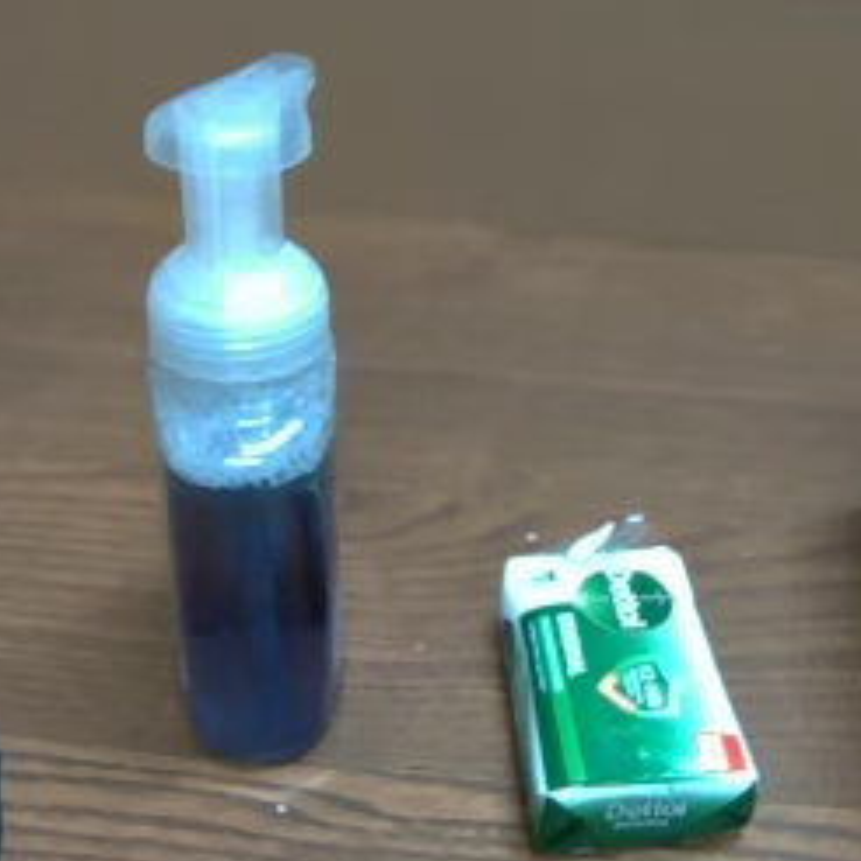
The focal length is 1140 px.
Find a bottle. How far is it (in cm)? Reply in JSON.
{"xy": [236, 288], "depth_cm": 25.5}
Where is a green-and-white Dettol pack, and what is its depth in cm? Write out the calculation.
Pixel: (635, 743)
Edge pixels: (516, 703), (717, 676)
Apparent size = √((717 - 516)² + (703 - 676)²) = 203 px
Real size ≈ 5.4 cm
Depth = focal length · real size / apparent size = 1140 · 5.4 / 203 = 30.3 cm
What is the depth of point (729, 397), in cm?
49.2
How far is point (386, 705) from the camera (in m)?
0.32
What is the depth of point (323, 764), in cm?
30.3
